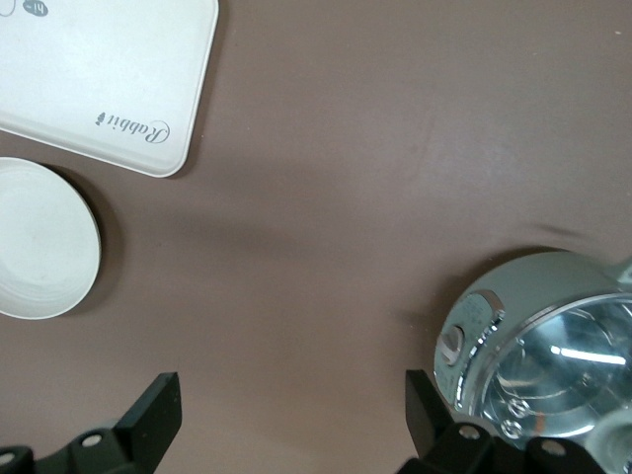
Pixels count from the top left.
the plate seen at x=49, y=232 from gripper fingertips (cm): 44.8
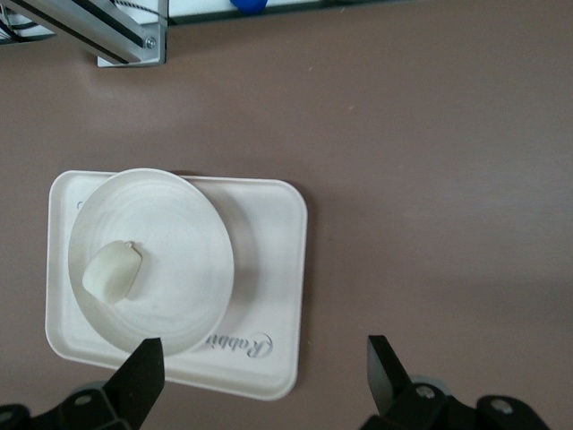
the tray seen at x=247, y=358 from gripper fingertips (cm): 21.8
